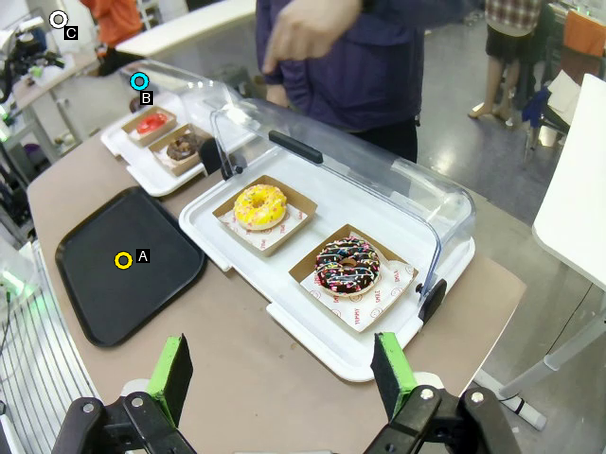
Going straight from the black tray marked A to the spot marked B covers 46.4 cm.
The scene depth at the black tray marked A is 59.3 cm.
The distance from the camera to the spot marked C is 253.9 cm.
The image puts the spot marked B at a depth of 73.6 cm.
